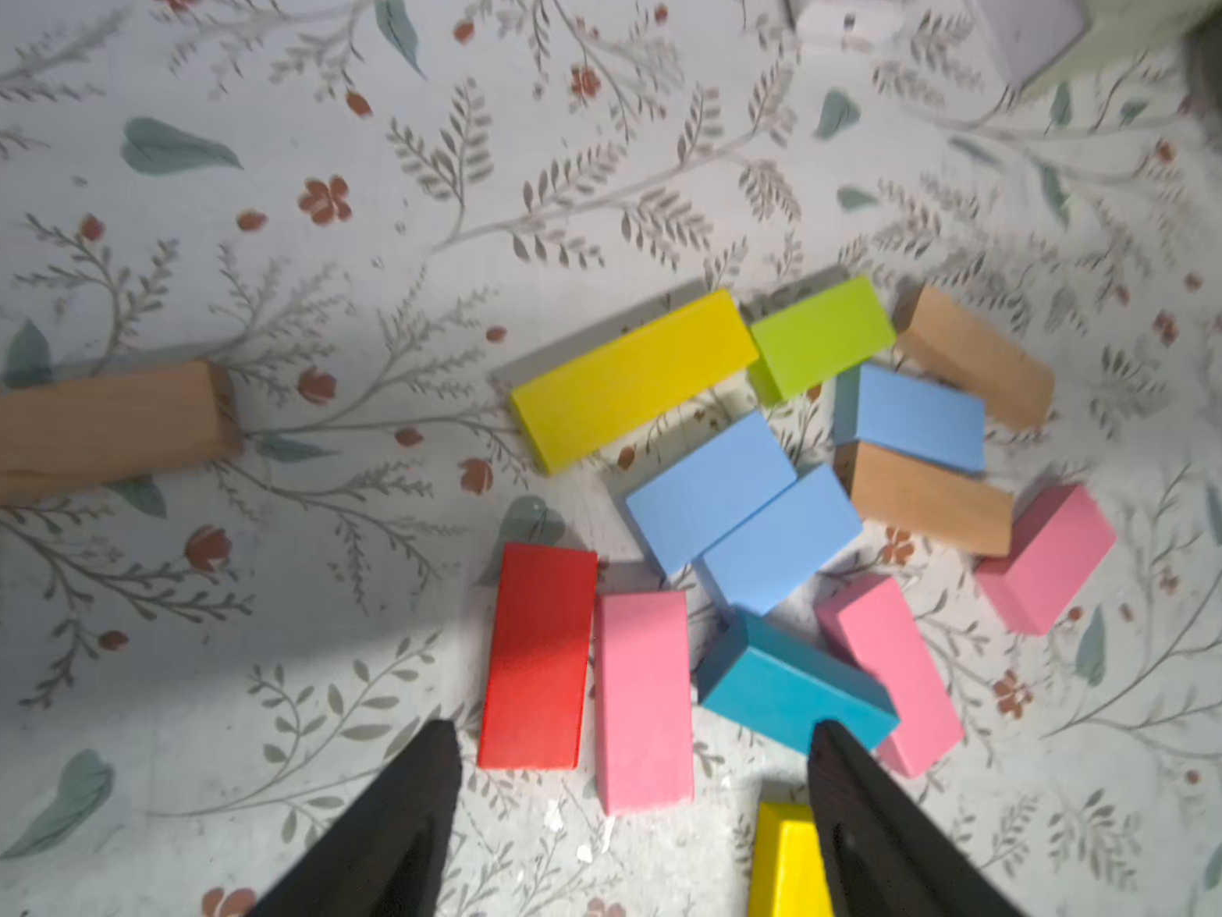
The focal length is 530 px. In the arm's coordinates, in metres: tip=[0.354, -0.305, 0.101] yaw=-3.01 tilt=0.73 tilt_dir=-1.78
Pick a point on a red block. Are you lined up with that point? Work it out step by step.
Red block: pixel (539, 654)
Going straight down, the gripper lands at: (566, 673)
Offset right in the image ≈ -0.008 m
Offset up in the image ≈ 0.005 m
Image right, in the arm's axes = (cos(yaw), sin(yaw)) = (cos(-3.01), sin(-3.01)) = (-0.991, -0.131)
Image up, in the arm's axes = (-sin(yaw), cos(yaw)) = (0.131, -0.991)
Move = offset right * image right + offset up * image up = -0.008 * (-0.991, -0.131) + 0.005 * (0.131, -0.991) = (0.009, -0.004) m
Goal = tip + move = (0.354, -0.305) + (0.009, -0.004) = (0.363, -0.309) m
Length of the move = sqrt(0.009^2 + (-0.004)^2) = 0.010 m
Lined up (within 0.02 m)? 0.010 < 0.02, so yes
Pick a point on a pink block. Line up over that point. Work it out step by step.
Pink block: pixel (644, 697)
Going straight down, the gripper lands at: (566, 673)
Offset right in the image ≈ 0.024 m
Offset up in the image ≈ -0.008 m
Image right, in the arm's axes = (cos(yaw), sin(yaw)) = (cos(-3.01), sin(-3.01)) = (-0.991, -0.131)
Image up, in the arm's axes = (-sin(yaw), cos(yaw)) = (0.131, -0.991)
Move = offset right * image right + offset up * image up = 0.024 * (-0.991, -0.131) + (-0.008) * (0.131, -0.991) = (-0.025, 0.005) m
Goal = tip + move = (0.354, -0.305) + (-0.025, 0.005) = (0.329, -0.300) m
Length of the move = sqrt((-0.025)^2 + 0.005^2) = 0.025 m
Lined up before the move (within 0.02 m)? 0.025 >= 0.02, so no
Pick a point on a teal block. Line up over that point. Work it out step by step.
Teal block: pixel (791, 684)
Going straight down, the gripper lands at: (566, 673)
Offset right in the image ≈ 0.070 m
Offset up in the image ≈ -0.005 m
Image right, in the arm's axes = (cos(yaw), sin(yaw)) = (cos(-3.01), sin(-3.01)) = (-0.991, -0.131)
Image up, in the arm's axes = (-sin(yaw), cos(yaw)) = (0.131, -0.991)
Move = offset right * image right + offset up * image up = 0.070 * (-0.991, -0.131) + (-0.005) * (0.131, -0.991) = (-0.070, -0.004) m
Goal = tip + move = (0.354, -0.305) + (-0.070, -0.004) = (0.284, -0.309) m
Length of the move = sqrt((-0.070)^2 + (-0.004)^2) = 0.070 m
Lined up before the move (within 0.02 m)? 0.070 >= 0.02, so no
